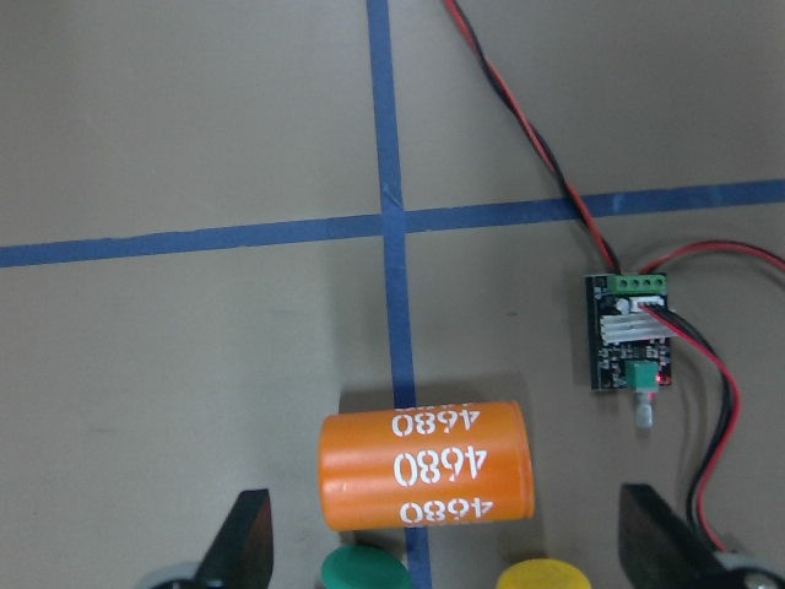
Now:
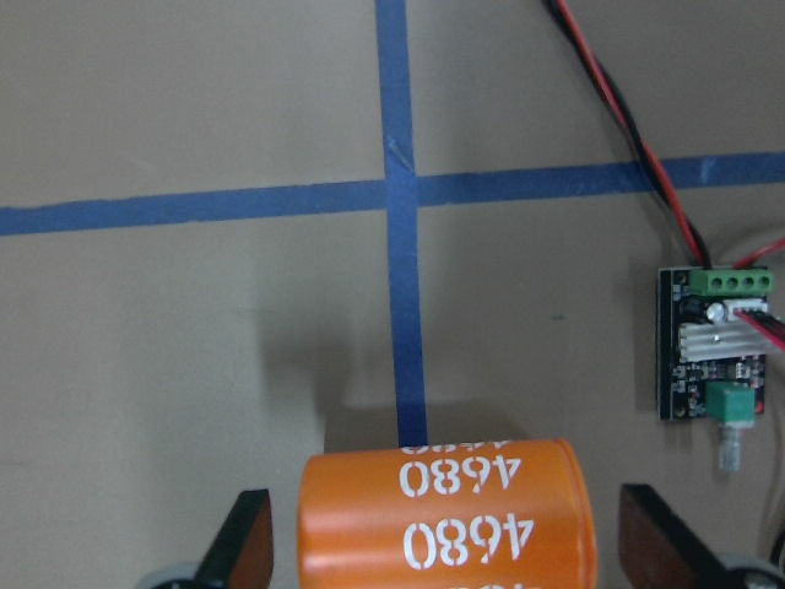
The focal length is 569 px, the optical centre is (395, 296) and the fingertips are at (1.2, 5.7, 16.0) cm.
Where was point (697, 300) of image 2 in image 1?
[611, 297]
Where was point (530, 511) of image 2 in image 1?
[484, 444]
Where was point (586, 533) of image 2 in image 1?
[525, 461]
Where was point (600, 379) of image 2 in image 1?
[545, 360]
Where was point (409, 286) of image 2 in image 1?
[400, 291]
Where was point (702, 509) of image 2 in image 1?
[629, 461]
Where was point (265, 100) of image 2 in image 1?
[295, 159]
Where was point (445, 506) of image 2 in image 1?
[424, 442]
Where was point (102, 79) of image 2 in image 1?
[179, 147]
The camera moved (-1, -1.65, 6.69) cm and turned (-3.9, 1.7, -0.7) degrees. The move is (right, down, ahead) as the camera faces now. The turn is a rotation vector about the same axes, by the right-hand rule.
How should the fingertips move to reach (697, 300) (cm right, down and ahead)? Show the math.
In image 1: (611, 297)
Lens distortion: small
Corrected for the turn = (611, 297) rotated by (3.9, -1.7, 0.7) degrees = (593, 261)
Disparity in x = 593 − 697 = -104 px
Pixels from centre = 593 − 395 = 198 px
Depth = (focal length × move right − pixels from centre × move ahead) ÷ disparity = (569 × (-1) − 198 × 6.69) ÷ (-104) = (-569 − 1324.62) ÷ (-104) = -1893.62 ÷ (-104) = 18.2 cm
Right of the camera = (x − centre x) × depth ÷ focal length = (697 − 395) × 18.2 ÷ 569 = 9.7 cm
Down from the camera = (y − centre y) × depth ÷ focal length = (300 − 296) × 18.2 ÷ 569 = 0.1 cm
From the fingertips = (right, down, depth) − fingertips = (9.7, 0.1, 18.2) − (1.2, 5.7, 16.0) = (8.5, -5.6, 2.2) cm
Between the fingers? no
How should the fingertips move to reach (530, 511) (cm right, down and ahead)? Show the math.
In image 1: (484, 444)
Lens distortion: small
Corrected for the turn = (484, 444) rotated by (3.9, -1.7, 0.7) degrees = (464, 404)
Disparity in y = 404 − 511 = -107 px
Pixels from centre = 404 − 296 = 108 px
Depth = (focal length × move down − pixels from centre × move ahead) ÷ disparity = (569 × (-1.65) − 108 × 6.69) ÷ (-107) = (-938.85 − 722.52) ÷ (-107) = -1661.37 ÷ (-107) = 15.5 cm
Right of the camera = (x − centre x) × depth ÷ focal length = (530 − 395) × 15.5 ÷ 569 = 3.7 cm
Down from the camera = (y − centre y) × depth ÷ focal length = (511 − 296) × 15.5 ÷ 569 = 5.9 cm
From the fingertips = (right, down, depth) − fingertips = (3.7, 5.9, 15.5) − (1.2, 5.7, 16.0) = (2.5, 0.2, -0.5) cm
Between the fingers? maybe
